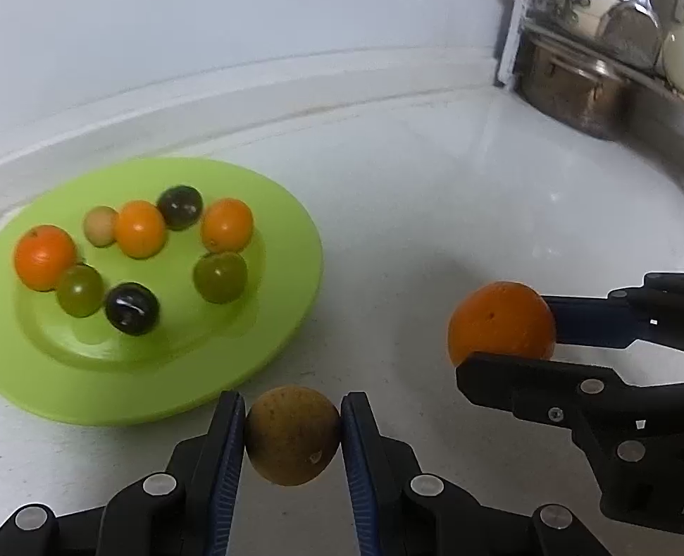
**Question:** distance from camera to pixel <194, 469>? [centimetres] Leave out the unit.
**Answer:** 8.3

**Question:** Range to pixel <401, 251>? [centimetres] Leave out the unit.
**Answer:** 28.9

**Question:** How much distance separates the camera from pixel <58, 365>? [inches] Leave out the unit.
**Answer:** 7.0

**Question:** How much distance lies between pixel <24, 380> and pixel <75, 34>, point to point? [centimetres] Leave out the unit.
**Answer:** 25.9

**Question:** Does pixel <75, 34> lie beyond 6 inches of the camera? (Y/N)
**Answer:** Y.

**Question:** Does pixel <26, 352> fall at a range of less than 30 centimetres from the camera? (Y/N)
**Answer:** Y.

